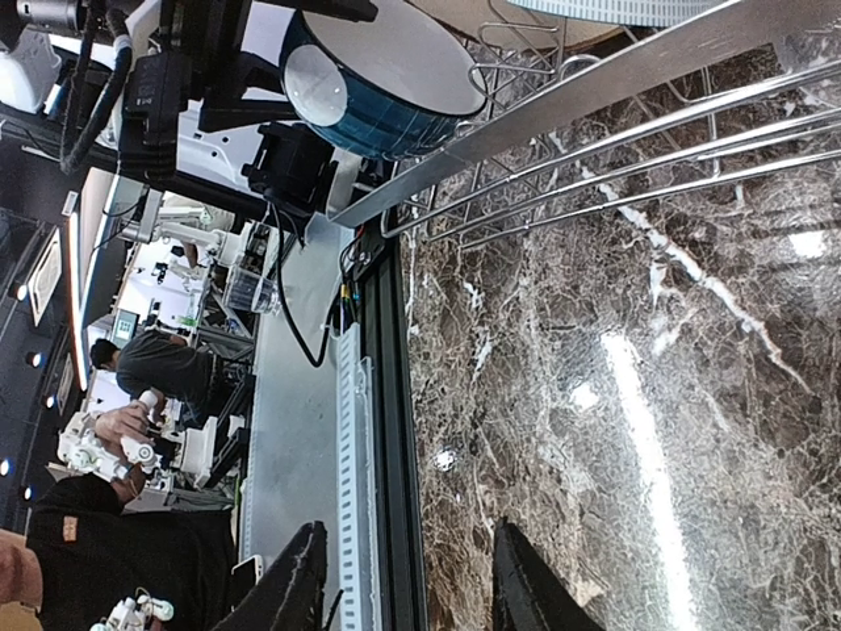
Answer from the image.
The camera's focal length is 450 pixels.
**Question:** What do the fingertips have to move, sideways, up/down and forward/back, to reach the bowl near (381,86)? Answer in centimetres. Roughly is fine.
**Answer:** left by 1; up by 10; forward by 14

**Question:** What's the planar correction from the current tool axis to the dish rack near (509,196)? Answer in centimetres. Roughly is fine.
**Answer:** right by 7; up by 3

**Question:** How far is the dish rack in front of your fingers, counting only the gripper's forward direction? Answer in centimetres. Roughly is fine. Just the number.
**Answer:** 24

